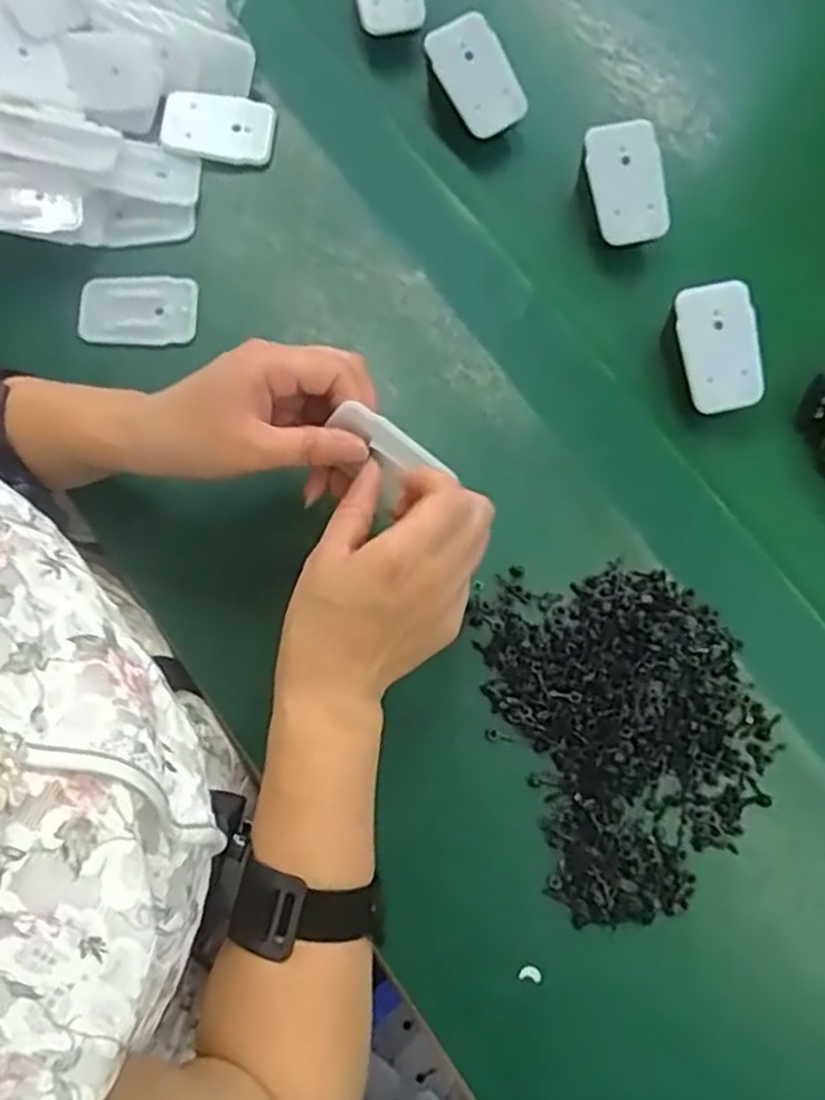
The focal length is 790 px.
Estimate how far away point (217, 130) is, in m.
0.494
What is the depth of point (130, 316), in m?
0.469
